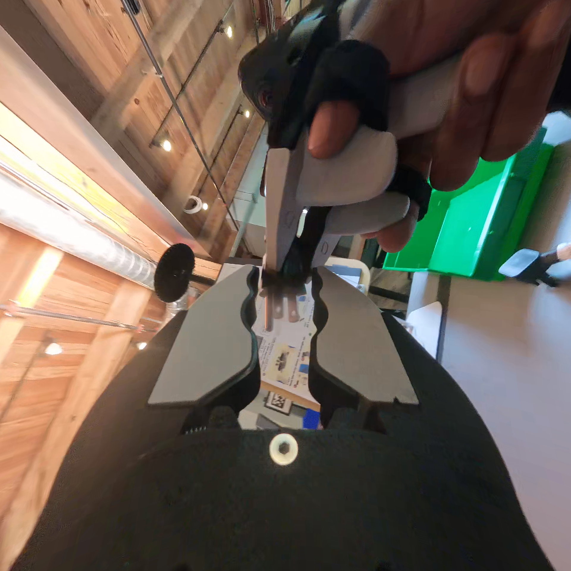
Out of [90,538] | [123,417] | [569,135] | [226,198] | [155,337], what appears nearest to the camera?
[90,538]

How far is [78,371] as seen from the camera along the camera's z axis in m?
2.837

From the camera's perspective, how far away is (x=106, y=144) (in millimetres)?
1384

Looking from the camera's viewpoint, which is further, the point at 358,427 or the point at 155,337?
the point at 155,337

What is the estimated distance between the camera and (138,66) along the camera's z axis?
7.965 ft

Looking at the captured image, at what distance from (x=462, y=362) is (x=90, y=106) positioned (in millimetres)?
3340

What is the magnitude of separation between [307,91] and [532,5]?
7.9 centimetres

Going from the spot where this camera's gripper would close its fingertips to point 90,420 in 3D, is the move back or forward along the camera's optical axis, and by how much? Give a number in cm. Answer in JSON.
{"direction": "back", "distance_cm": 8.6}

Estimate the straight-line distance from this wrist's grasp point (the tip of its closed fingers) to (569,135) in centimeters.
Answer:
42.0

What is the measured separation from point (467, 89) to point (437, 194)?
574 mm

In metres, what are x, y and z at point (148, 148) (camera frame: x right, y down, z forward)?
(-1.700, -1.700, 2.981)

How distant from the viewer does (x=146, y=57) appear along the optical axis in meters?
2.455

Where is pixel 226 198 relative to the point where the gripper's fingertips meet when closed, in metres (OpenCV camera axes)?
(-1.206, -1.754, 4.728)

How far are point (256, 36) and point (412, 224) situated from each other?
5786mm

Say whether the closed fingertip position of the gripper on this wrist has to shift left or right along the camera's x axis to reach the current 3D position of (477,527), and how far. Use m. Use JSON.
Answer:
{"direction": "right", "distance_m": 0.033}

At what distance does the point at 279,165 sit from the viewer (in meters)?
0.108

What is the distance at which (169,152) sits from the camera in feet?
10.963

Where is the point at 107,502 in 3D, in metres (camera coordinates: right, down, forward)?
(-0.032, 0.038, 0.042)

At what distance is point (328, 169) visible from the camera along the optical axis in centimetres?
10.5

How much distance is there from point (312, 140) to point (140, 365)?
0.104 meters

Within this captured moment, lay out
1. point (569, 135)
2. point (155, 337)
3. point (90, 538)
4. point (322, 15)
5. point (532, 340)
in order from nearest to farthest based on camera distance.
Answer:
point (90, 538) < point (155, 337) < point (322, 15) < point (532, 340) < point (569, 135)

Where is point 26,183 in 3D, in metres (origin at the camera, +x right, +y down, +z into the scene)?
(-1.533, -0.600, 1.415)

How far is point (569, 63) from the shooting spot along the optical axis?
0.277 ft

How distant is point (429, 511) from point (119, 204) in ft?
8.976

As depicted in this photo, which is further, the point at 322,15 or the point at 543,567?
the point at 322,15

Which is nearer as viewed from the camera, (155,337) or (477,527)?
(477,527)

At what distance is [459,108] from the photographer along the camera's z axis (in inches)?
3.81
